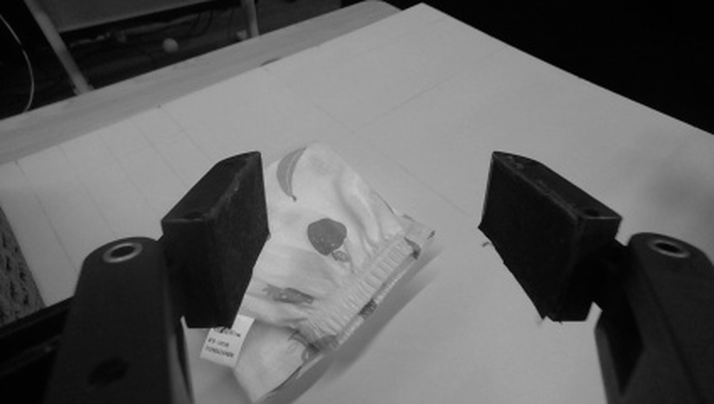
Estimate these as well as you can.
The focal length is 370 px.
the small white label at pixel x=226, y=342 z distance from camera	19.3 cm
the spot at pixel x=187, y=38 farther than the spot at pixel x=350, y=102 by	139.0 cm
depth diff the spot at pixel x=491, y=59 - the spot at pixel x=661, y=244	38.1 cm
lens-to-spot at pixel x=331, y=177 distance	28.1 cm
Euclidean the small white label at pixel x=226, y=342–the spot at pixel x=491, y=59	43.2 cm
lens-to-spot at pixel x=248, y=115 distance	35.3 cm
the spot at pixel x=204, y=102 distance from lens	36.3 cm
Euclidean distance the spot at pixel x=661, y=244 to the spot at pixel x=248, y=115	34.0 cm
